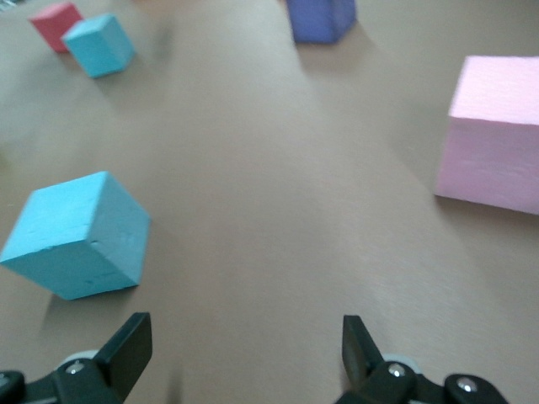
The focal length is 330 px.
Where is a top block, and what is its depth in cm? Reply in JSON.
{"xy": [489, 167], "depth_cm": 18.2}
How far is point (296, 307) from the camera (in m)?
0.19
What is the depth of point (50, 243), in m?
0.19
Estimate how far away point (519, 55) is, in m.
0.29
